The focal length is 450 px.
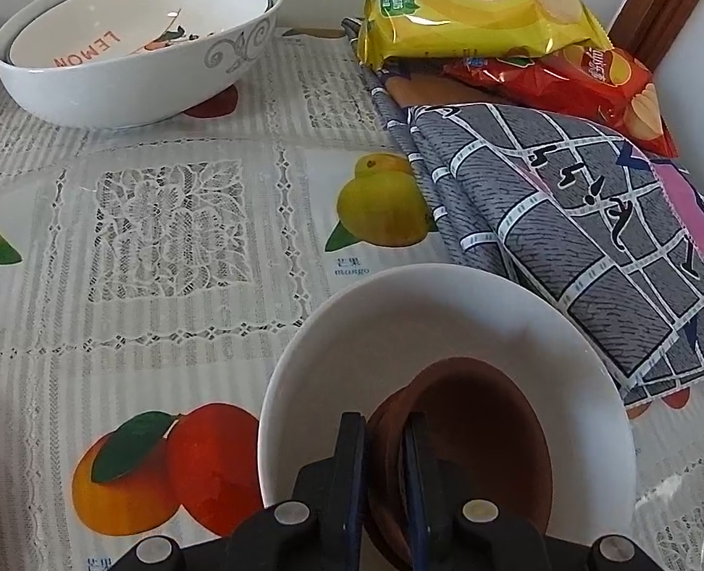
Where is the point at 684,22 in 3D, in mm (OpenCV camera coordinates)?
(391, -332, 355)

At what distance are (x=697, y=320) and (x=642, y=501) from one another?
0.415 feet

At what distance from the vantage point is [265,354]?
0.18 m

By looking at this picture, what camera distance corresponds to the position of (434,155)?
0.752 feet

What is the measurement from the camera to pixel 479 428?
12.7 centimetres

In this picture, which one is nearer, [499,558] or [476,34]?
[499,558]

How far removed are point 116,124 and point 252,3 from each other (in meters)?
0.13

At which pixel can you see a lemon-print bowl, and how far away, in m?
(144, 24), 0.283 m

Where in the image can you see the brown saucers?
[484,448]

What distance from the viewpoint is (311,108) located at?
0.927 feet

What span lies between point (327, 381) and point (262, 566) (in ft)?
0.26

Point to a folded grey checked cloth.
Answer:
(593, 238)

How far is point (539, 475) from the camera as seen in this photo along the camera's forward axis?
120 mm

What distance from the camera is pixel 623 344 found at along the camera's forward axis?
0.475 feet

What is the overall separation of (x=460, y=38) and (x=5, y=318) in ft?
1.06

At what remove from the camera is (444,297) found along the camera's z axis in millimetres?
149

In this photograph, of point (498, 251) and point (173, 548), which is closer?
point (173, 548)

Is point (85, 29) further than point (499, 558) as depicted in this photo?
Yes

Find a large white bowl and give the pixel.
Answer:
[137, 93]

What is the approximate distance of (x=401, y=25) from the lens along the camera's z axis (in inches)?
10.87

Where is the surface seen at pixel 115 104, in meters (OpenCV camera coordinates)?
(-0.126, -0.097, 0.198)
